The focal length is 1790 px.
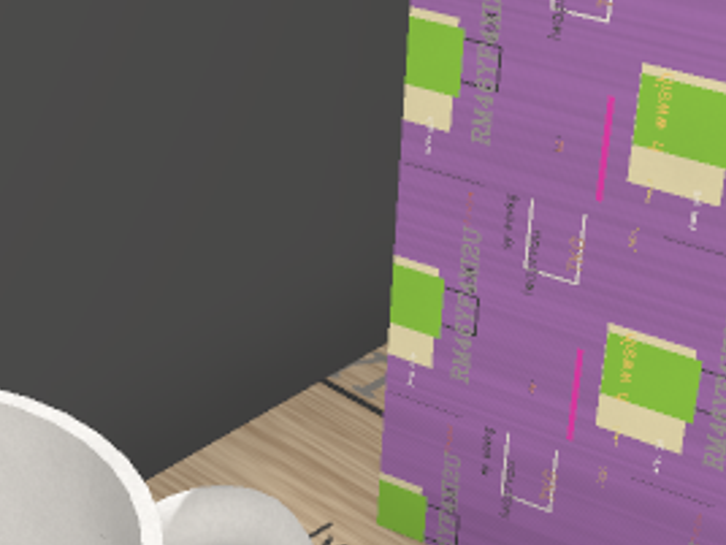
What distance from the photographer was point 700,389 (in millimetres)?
355

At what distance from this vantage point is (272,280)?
43.3 centimetres

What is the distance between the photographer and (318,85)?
419 millimetres

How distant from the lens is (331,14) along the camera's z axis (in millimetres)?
413

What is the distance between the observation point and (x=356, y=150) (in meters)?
0.440

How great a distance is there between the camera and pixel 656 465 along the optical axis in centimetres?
36.8

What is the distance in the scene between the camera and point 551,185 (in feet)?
1.155

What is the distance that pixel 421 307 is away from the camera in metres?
0.381

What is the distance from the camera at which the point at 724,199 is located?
1.098 ft
